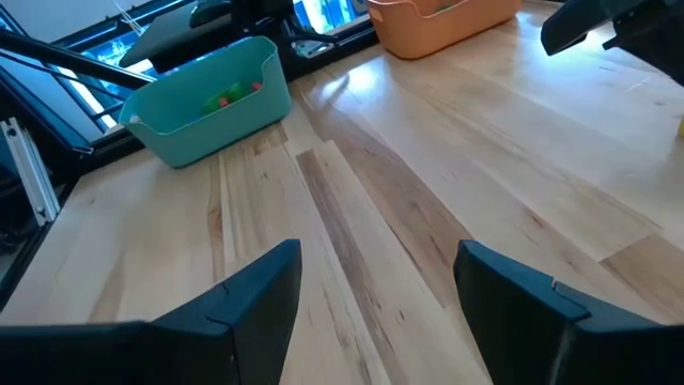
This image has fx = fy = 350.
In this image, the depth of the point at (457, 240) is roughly 23.2 cm.
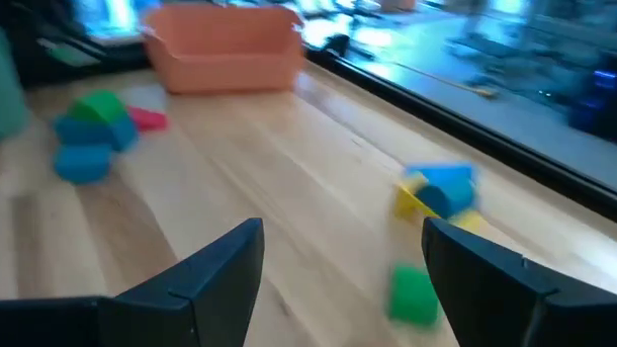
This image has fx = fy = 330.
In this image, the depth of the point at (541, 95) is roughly 249.8 cm.
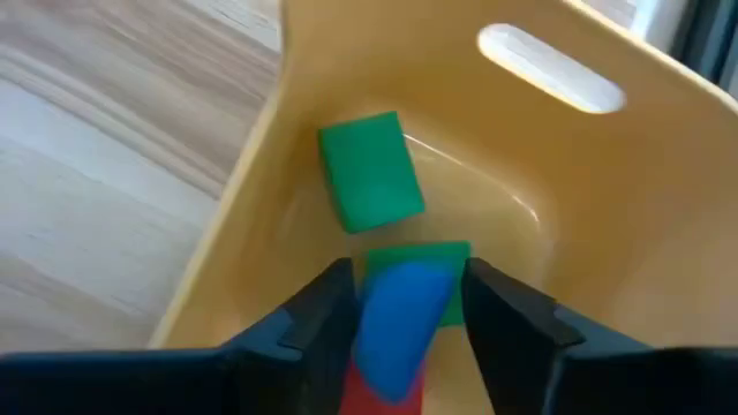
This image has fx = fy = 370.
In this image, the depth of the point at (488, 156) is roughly 15.7 cm.
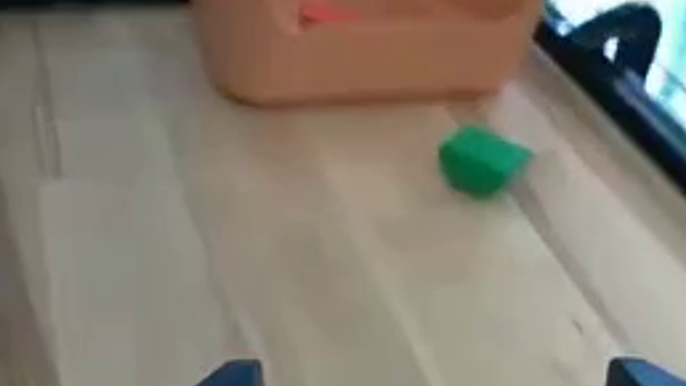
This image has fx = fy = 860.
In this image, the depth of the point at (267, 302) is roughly 35.6 cm.
